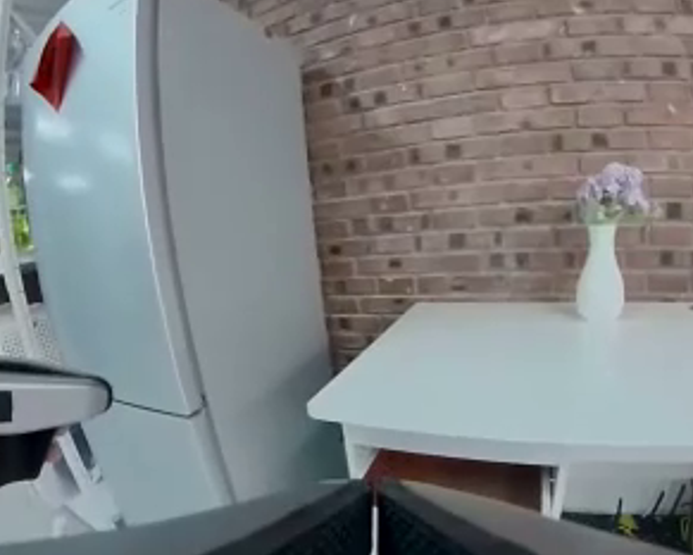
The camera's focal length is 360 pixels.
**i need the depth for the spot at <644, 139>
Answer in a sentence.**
In this image, the depth of the spot at <644, 139> is roughly 677mm.

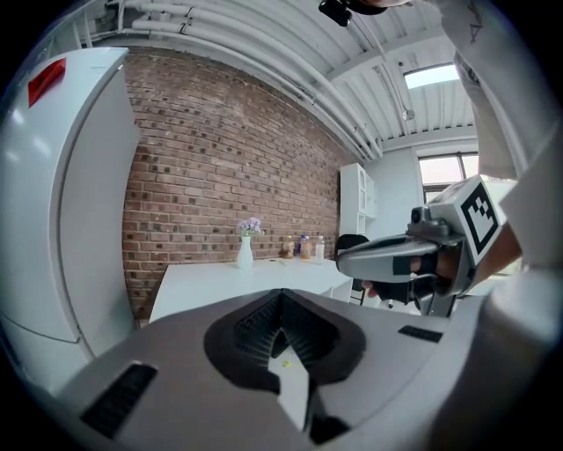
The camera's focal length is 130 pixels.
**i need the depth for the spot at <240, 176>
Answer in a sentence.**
In this image, the depth of the spot at <240, 176> is roughly 934mm.

